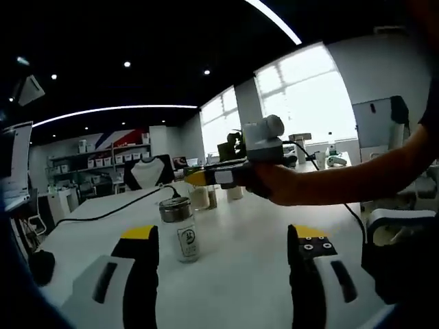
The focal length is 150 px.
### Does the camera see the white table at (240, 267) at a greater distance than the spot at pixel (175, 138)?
no

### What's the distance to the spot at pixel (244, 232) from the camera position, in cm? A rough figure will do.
24 centimeters

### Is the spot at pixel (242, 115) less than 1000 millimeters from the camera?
no

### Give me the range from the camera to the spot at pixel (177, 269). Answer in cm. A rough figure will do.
15 centimeters

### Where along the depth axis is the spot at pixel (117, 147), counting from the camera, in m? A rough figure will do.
3.85 meters

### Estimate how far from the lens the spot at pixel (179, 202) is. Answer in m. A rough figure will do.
0.17 meters

